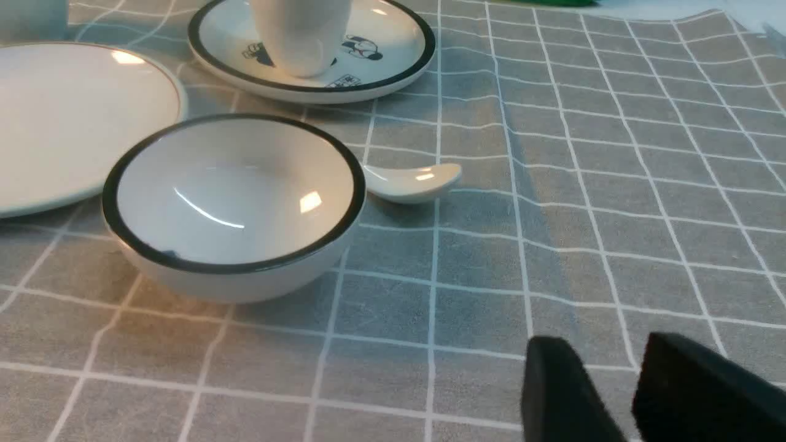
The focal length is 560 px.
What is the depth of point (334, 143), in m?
0.28
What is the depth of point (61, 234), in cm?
28.7
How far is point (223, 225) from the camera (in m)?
0.27
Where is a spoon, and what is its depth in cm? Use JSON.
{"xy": [405, 186], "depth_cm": 31.9}
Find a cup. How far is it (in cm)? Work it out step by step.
Location: (301, 25)
Opposite edges: (260, 38), (342, 38)
Span in pixels = 342 − 260 = 82 px
Real span ≈ 6.0 cm
Depth = focal length × real span ÷ span in pixels = 560 × 6.0 ÷ 82 = 41.0 cm
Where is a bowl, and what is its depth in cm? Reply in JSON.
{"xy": [233, 200], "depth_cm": 28.4}
